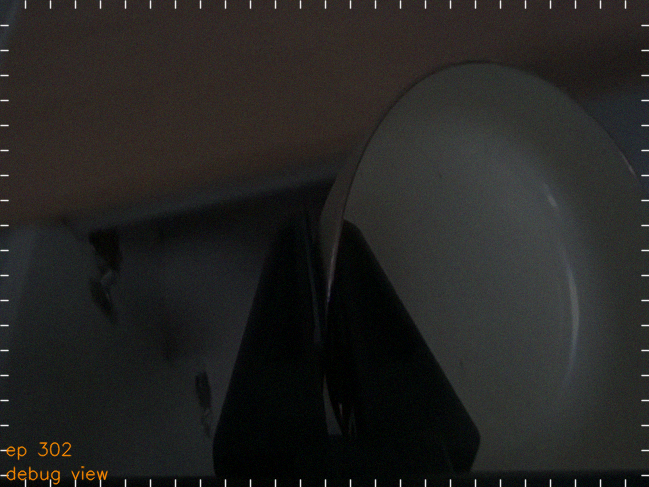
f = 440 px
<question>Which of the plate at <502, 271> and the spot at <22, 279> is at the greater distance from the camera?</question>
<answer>spot at <22, 279></answer>
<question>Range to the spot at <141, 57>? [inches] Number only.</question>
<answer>16.1</answer>
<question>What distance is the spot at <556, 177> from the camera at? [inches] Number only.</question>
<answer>7.1</answer>
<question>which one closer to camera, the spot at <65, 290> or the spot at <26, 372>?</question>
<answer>spot at <26, 372></answer>
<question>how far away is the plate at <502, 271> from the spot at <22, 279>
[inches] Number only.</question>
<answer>11.4</answer>
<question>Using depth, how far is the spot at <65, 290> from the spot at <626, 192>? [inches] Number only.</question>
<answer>13.8</answer>
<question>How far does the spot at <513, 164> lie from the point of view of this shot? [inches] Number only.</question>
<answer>6.9</answer>
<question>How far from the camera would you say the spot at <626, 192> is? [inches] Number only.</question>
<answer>7.0</answer>
